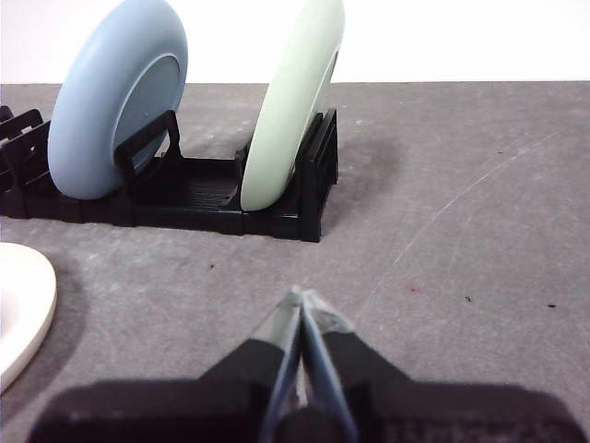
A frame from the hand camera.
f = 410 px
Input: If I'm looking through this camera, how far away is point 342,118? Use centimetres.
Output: approximately 60.2 cm
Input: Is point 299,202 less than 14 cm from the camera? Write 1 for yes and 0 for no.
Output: 0
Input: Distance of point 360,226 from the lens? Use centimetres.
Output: approximately 37.7 cm
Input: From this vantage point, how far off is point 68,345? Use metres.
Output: approximately 0.283 m
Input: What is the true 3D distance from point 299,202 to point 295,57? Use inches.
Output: approximately 4.8 in
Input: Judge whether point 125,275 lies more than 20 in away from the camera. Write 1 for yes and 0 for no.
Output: 0
